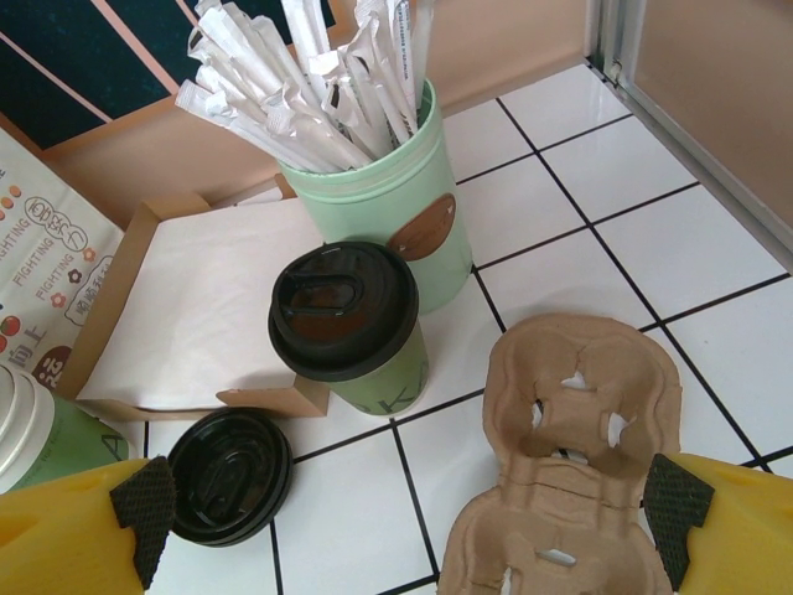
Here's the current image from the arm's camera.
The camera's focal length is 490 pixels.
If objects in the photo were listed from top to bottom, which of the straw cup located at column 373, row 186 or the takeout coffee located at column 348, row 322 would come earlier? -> The straw cup
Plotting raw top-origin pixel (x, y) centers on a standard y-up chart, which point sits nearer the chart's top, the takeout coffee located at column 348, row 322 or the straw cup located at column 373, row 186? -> The takeout coffee
